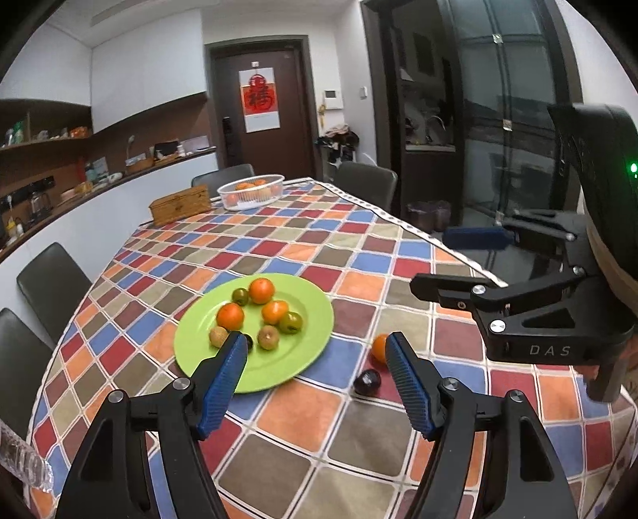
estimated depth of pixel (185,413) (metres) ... 0.062
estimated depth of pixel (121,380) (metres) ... 0.234
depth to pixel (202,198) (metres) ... 0.888
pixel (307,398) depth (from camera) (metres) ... 0.227
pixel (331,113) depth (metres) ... 2.149
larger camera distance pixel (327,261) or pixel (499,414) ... pixel (327,261)
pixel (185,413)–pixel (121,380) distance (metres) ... 0.316
